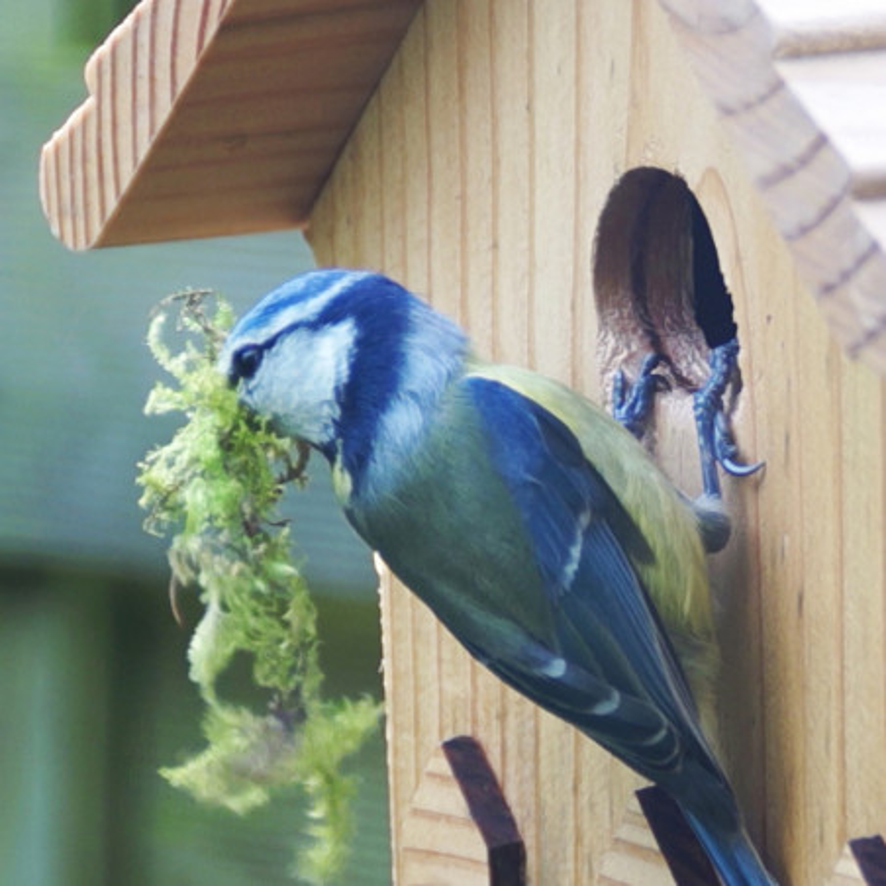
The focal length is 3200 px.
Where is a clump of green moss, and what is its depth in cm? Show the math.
Pixel: (244, 590)
Edge pixels: (173, 296), (314, 879)
Apparent span = √((314 - 173)² + (879 - 296)²) = 600 px
Actual span ≈ 8.1 cm
Depth = focal length · actual span / apparent span = 3200 · 8.1 / 600 = 43.2 cm
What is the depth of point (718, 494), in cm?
41.7
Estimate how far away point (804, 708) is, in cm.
39.6
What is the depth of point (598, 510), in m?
0.41
